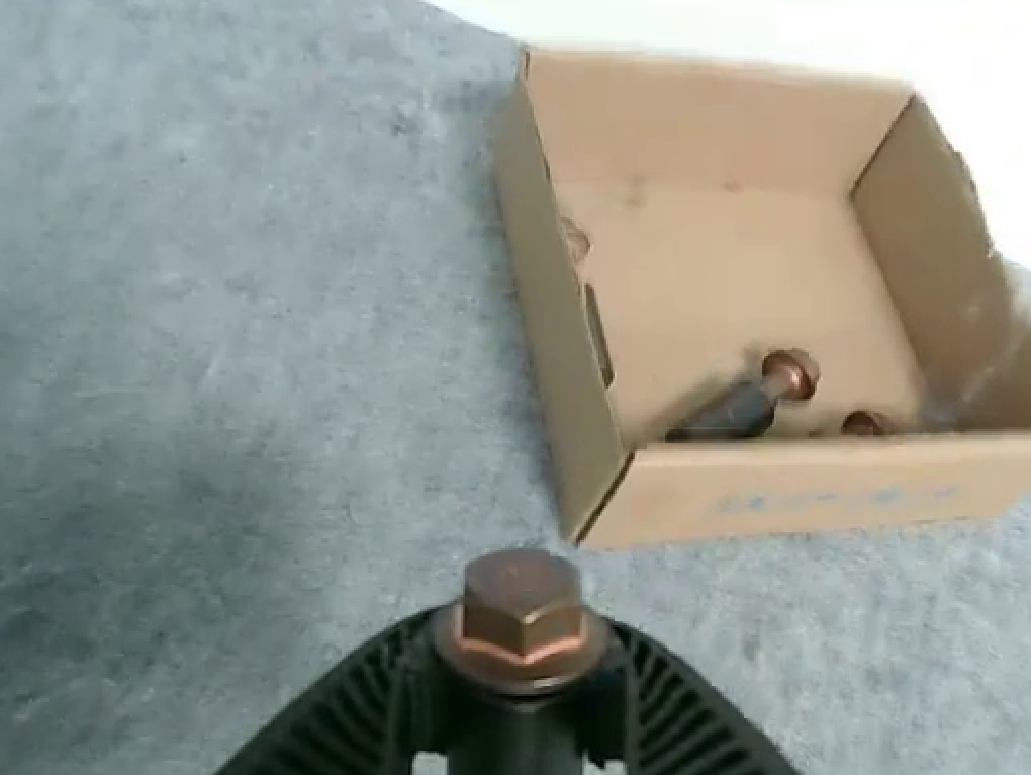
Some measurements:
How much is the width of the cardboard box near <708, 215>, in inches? I'd estimate 6.5 inches.
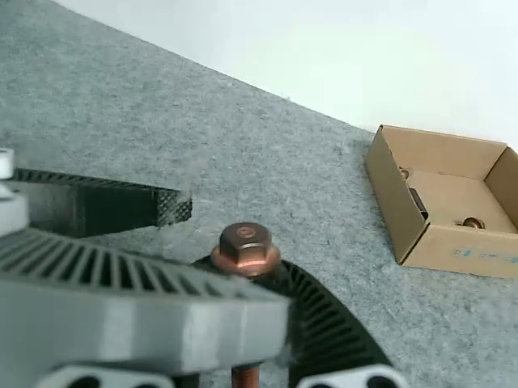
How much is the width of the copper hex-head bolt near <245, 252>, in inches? I'd estimate 0.8 inches.
